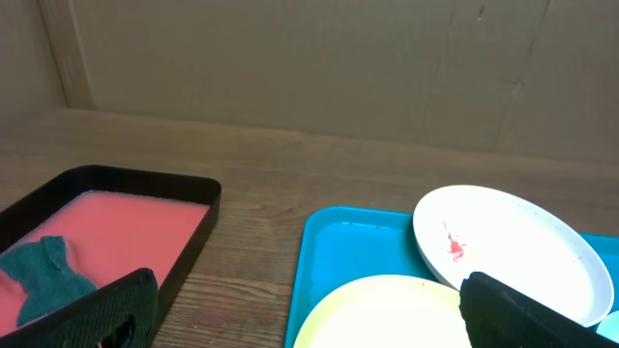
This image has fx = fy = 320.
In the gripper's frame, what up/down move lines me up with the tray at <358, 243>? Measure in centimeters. It's 15.0 cm down in the gripper's frame.
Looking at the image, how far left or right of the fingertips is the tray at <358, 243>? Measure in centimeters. Estimate: 5.4 cm right.
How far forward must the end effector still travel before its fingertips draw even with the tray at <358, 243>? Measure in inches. I'd say 8.3 in.
